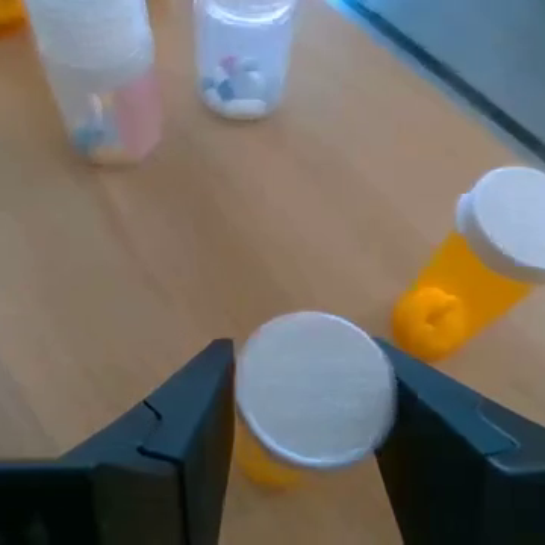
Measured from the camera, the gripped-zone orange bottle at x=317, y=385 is eight centimetres away.
